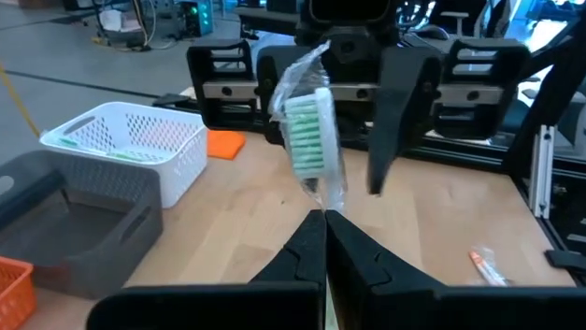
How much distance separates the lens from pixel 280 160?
0.552 meters

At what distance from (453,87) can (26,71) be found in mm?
4146

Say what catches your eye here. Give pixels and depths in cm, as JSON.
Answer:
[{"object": "wrapper", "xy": [329, 196], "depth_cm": 11.1}]

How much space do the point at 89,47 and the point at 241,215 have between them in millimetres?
4576

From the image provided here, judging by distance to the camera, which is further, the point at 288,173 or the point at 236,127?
the point at 288,173

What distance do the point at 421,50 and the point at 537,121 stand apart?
0.481 metres

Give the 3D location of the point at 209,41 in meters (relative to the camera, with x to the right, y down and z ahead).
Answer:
(-0.047, -0.070, 0.171)

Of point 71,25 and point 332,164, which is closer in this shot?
point 332,164

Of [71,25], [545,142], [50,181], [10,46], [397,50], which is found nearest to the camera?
[397,50]

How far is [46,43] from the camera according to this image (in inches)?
152.13

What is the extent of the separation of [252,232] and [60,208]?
274mm

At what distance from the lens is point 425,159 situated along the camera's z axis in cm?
57.7

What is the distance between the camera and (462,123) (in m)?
0.183

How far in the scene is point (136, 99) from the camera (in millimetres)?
2700

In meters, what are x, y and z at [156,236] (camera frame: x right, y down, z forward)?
(-0.172, 0.090, 0.380)

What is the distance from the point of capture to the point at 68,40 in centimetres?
404.1

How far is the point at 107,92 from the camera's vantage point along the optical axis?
2.800 m

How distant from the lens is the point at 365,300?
0.201ft
